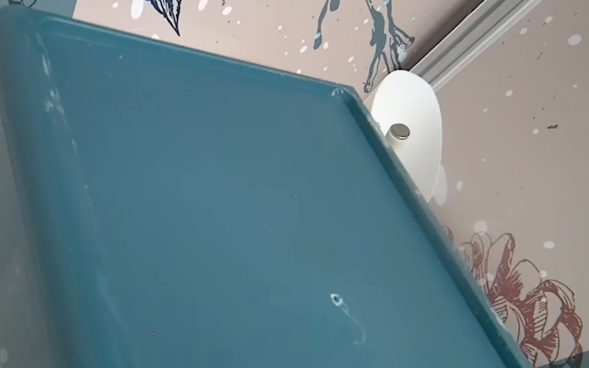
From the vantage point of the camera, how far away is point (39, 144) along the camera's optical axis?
10.2cm

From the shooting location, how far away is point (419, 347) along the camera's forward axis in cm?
17.6

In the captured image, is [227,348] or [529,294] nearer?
[227,348]

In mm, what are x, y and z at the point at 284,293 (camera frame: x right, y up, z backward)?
(-4, -31, -142)

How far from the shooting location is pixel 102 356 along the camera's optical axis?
0.254 feet

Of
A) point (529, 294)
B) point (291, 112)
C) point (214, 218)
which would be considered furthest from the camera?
point (529, 294)

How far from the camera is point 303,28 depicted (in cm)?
68.3

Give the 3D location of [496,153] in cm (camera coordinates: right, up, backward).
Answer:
(27.7, 3.7, -80.0)

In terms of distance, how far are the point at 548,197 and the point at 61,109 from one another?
0.75 meters

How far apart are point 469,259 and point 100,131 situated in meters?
0.76

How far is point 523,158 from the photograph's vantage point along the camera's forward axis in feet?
2.55

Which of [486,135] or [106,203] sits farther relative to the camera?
[486,135]

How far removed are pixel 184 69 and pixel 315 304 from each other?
0.307ft

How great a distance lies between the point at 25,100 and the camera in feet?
0.36

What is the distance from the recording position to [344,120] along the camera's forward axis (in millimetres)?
241

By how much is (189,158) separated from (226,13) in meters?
0.48

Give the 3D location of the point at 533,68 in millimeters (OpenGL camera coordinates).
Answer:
(311, 146, -783)

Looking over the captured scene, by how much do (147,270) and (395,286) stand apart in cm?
10.8

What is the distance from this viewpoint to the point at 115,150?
125 millimetres

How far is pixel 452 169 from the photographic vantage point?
2.725 ft

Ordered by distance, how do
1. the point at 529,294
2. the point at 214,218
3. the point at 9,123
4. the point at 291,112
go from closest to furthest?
the point at 9,123
the point at 214,218
the point at 291,112
the point at 529,294

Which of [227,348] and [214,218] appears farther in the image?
[214,218]

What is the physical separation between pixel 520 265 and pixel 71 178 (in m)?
0.76
